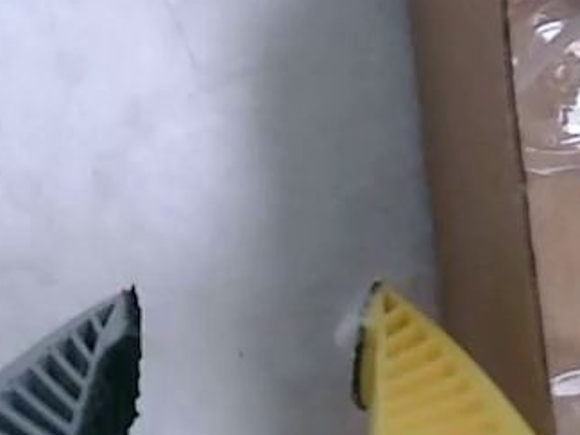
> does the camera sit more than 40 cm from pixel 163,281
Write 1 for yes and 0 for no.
0
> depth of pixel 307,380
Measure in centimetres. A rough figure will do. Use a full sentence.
The range from the camera to pixel 307,380 is 16 cm.
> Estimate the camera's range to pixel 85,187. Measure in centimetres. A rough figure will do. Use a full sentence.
Pixel 85,187 has a depth from the camera of 16 cm.
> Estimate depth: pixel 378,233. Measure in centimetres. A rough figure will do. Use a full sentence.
Pixel 378,233 lies at roughly 16 cm from the camera.
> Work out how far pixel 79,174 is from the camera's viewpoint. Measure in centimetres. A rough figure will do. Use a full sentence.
Pixel 79,174 sits 16 cm from the camera.
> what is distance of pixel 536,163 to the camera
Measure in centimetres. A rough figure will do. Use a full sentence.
From where the picture was taken, pixel 536,163 is about 16 cm away.
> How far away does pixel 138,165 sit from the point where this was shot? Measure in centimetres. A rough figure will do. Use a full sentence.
The camera sees pixel 138,165 at a depth of 16 cm.
